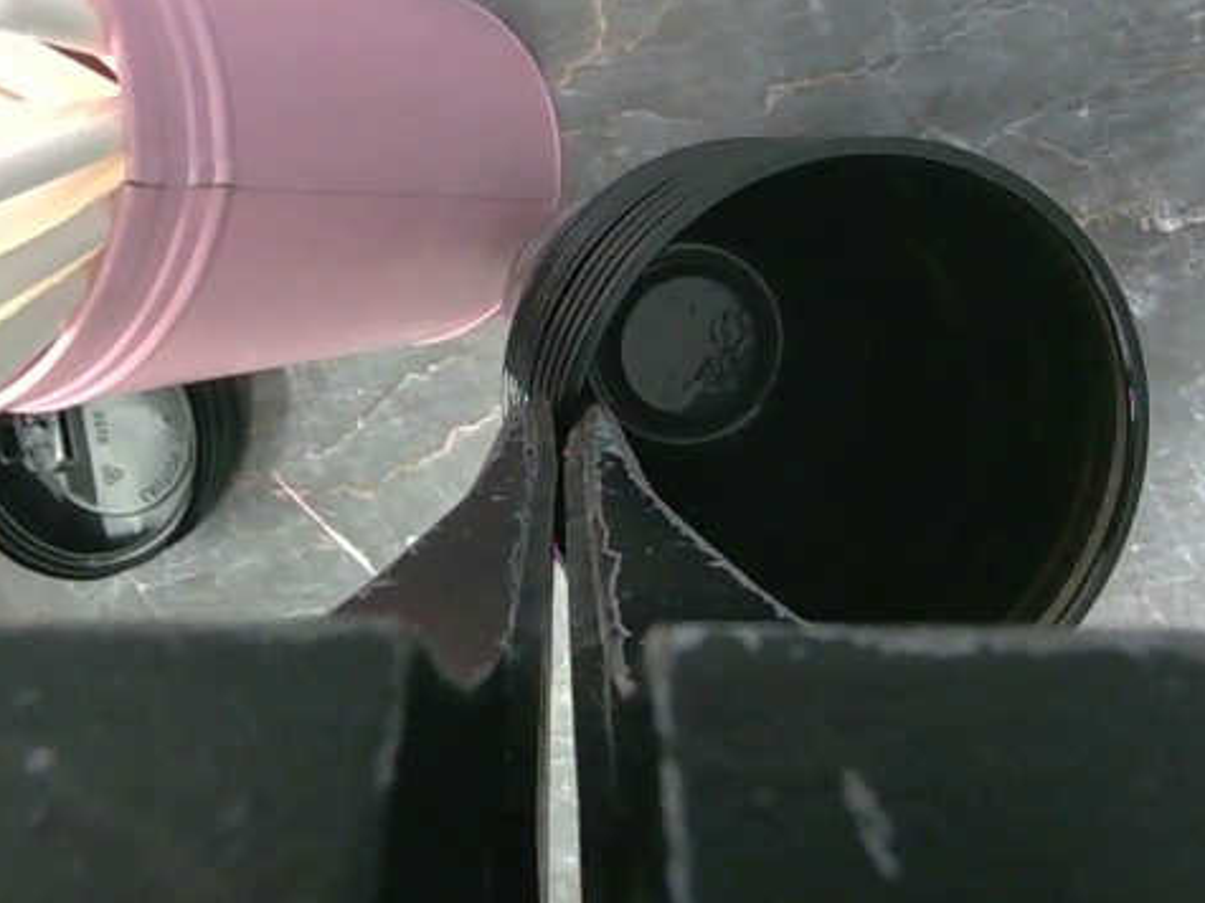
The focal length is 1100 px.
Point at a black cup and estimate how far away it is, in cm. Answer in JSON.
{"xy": [830, 310], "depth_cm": 21.3}
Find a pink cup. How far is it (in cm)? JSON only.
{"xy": [338, 196], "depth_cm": 21.5}
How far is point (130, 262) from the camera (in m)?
0.18
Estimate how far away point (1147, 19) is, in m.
0.25
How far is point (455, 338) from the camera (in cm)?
32.6
